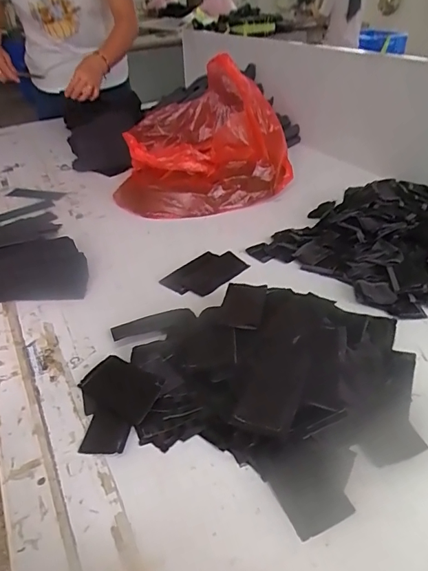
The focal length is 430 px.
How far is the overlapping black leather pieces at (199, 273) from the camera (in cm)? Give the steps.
Endpoints: (159, 283), (248, 266)
Actual span ≈ 14.8 cm
Span in pixels = sqrt((248 - 159)^2 + (283 - 266)^2) = 91 px
Distance from the camera = focal length * actual span / span in pixels = 430 * 14.8 / 91 = 69.9 cm
